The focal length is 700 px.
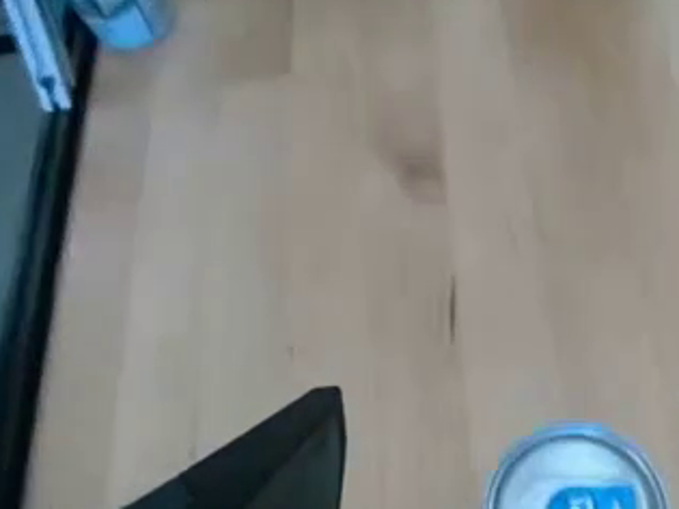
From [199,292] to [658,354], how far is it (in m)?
0.252

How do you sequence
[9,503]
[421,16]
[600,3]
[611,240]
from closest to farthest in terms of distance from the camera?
[611,240]
[9,503]
[600,3]
[421,16]

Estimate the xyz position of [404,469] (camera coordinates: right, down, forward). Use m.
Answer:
(0.032, 0.104, 0.332)

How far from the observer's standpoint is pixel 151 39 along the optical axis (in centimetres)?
51.3

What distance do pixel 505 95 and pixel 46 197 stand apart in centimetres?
29.1

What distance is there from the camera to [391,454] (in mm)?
338

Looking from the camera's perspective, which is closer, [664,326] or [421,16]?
[664,326]

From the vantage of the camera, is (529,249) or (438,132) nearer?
(529,249)

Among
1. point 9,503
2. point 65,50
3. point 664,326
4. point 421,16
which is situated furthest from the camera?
point 65,50

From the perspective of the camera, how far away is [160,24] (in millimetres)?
510

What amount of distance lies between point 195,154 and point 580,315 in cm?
25.9

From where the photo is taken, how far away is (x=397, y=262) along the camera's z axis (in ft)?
1.268

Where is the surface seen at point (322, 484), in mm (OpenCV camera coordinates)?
(-2, 29, 88)

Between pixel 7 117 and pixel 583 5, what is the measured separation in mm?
1625

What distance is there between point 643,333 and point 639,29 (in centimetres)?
20.0

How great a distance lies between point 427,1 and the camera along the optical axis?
470mm

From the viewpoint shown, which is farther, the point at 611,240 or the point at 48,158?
the point at 48,158

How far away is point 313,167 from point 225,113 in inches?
3.07

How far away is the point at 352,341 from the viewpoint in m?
0.372

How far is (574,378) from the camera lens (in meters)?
0.328

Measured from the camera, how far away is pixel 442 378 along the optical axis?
34.8 centimetres

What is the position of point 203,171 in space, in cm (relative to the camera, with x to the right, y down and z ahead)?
(-8.0, -5.0, 45.5)

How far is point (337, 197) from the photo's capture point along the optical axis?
0.418 metres
